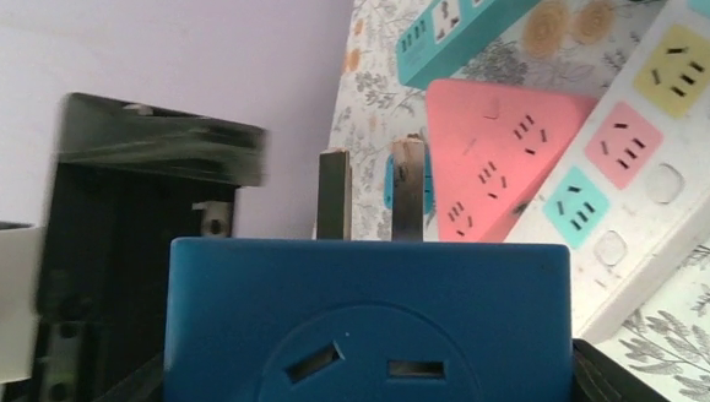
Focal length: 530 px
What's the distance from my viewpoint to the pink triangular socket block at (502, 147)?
0.337 meters
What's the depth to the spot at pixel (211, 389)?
0.077 meters
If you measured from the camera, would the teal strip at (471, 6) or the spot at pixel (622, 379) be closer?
the spot at pixel (622, 379)
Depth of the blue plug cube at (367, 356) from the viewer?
0.078 meters
